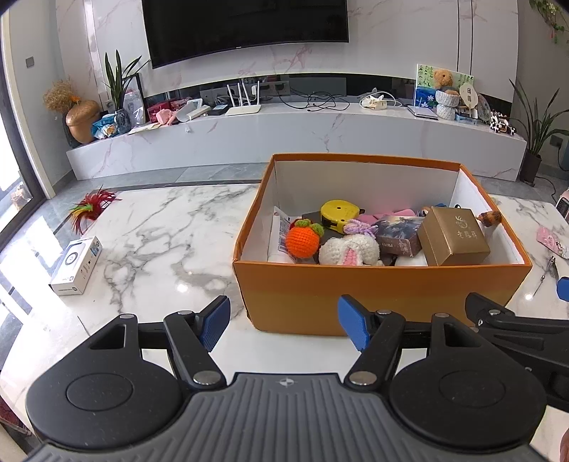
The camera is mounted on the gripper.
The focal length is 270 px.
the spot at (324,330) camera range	10.5 in
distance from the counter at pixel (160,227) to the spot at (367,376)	18.6 in
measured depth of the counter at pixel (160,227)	18.0 in
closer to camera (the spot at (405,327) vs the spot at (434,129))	the spot at (405,327)
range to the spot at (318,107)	52.0 in
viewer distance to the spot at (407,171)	13.8 in
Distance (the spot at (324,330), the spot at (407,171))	10.0 in
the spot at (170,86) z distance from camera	57.7 in
